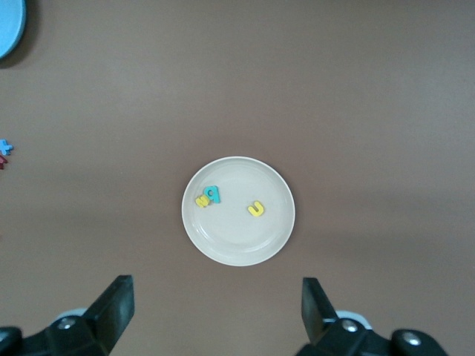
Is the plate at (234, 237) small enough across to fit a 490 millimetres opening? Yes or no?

yes

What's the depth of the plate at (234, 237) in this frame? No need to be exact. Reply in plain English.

The depth of the plate at (234, 237) is 531 millimetres.

